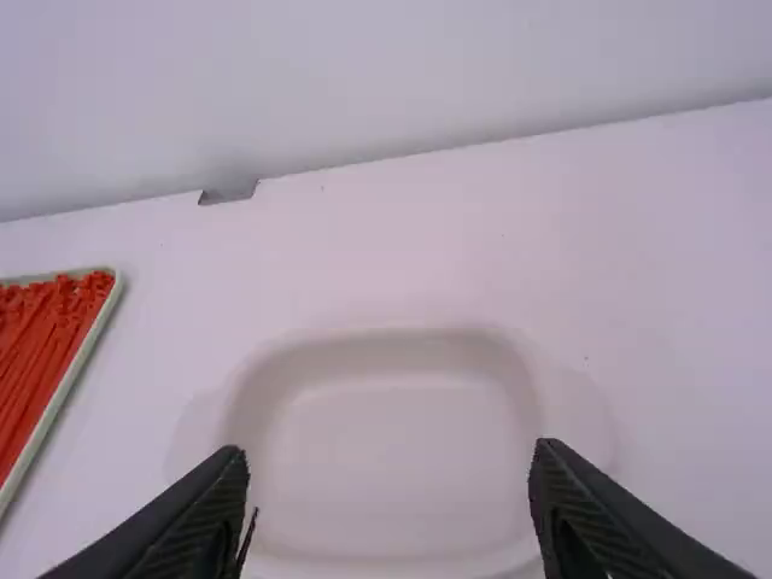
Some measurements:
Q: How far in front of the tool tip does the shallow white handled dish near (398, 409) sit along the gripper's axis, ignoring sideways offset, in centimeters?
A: 17.1 centimeters
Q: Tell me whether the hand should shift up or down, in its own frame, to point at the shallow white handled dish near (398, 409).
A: down
